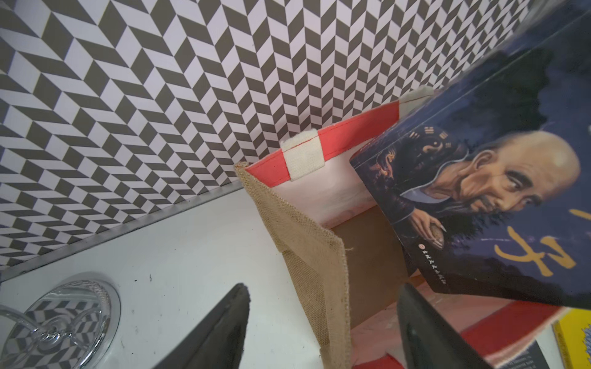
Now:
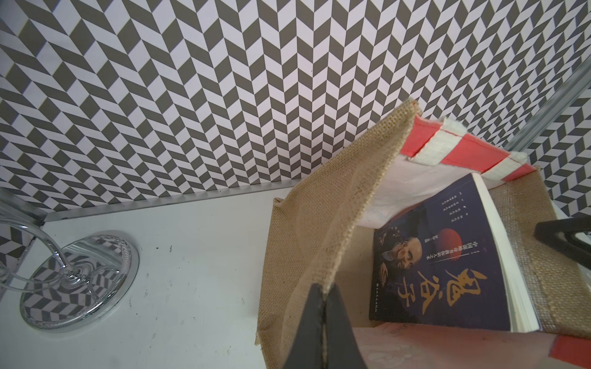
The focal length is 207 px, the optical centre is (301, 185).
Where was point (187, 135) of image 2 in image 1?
[128, 152]
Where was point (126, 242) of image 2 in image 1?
[98, 283]
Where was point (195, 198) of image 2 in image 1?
[164, 215]
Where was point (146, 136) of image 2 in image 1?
[80, 166]
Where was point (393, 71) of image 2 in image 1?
[348, 26]
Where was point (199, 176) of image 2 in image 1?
[159, 192]
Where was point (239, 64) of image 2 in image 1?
[161, 58]
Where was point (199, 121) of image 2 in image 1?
[137, 135]
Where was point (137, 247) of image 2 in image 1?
[113, 285]
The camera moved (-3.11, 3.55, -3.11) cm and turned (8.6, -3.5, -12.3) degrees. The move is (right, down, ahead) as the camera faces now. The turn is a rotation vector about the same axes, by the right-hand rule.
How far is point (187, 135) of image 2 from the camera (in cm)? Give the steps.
Same point in image 1: (128, 152)
Lens distortion: small
Without the rotation = (128, 152) rotated by (-8.6, 3.5, 12.3) degrees = (159, 152)
Disparity in x = 159 - 187 = -28 px
Pixels from centre = 159 - 301 = -142 px
Depth = (focal length * move right - pixels from centre * move ahead) / disparity = (207 * (-3.11) - (-142) * (-3.11)) / (-28) = (-643.77 - 441.62) / (-28) = -1085.39 / (-28) = 38.8 cm
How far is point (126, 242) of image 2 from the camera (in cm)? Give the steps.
Same point in image 1: (98, 283)
Lens distortion: small, but non-square pixels can throw off triangulation
Depth by eye ≈ 39.1 cm
